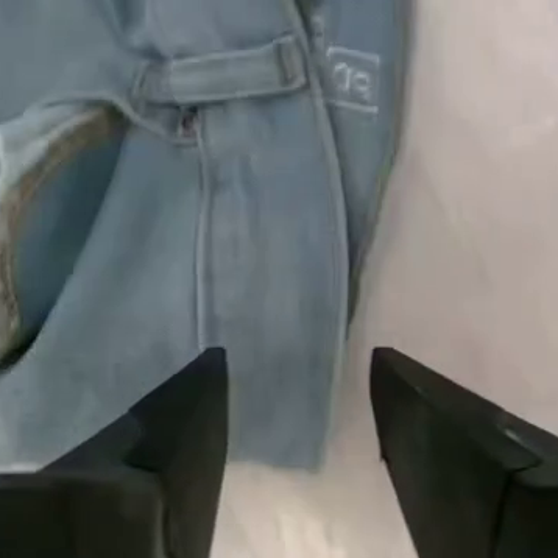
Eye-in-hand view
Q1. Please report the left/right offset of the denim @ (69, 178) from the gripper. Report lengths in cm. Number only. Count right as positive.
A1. -7.1

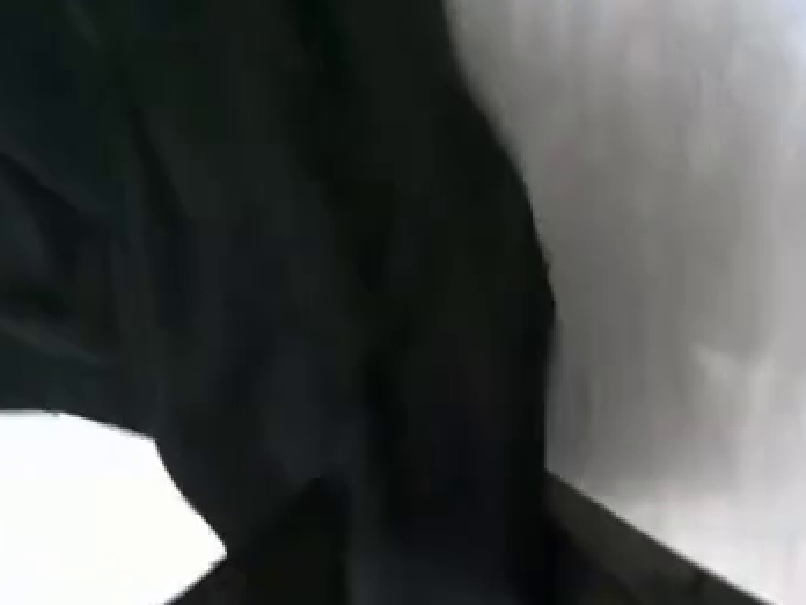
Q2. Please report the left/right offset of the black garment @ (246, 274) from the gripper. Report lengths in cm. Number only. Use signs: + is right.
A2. -3.5

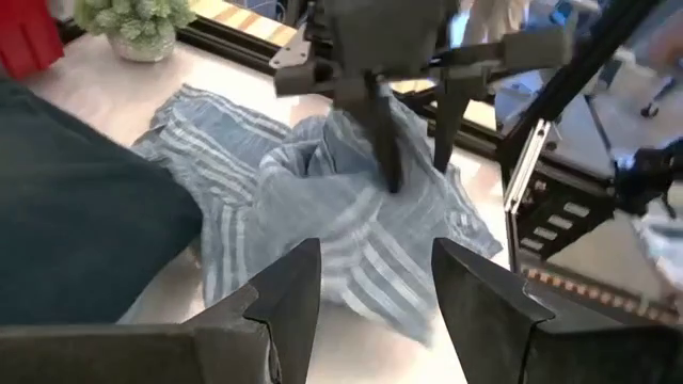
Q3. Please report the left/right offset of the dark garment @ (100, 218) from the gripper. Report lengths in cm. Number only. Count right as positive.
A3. -20.7

